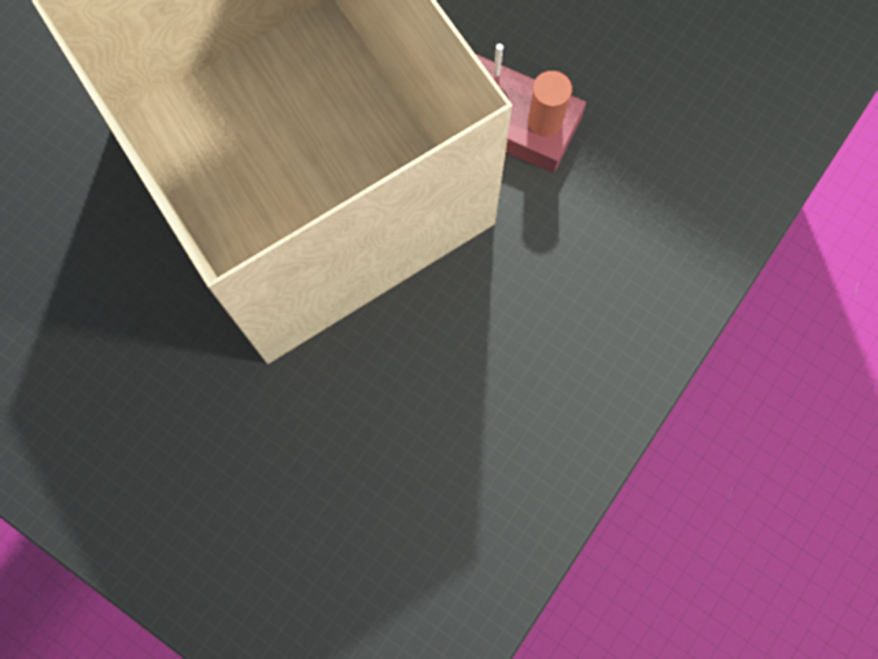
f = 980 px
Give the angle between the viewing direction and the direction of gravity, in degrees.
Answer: ~15°
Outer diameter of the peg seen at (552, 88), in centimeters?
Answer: ~2.7 cm
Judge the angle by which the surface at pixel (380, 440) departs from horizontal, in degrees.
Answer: ~0°
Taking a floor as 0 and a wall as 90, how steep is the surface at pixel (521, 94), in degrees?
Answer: ~0°
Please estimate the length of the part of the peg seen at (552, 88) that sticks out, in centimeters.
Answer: ~4.9 cm
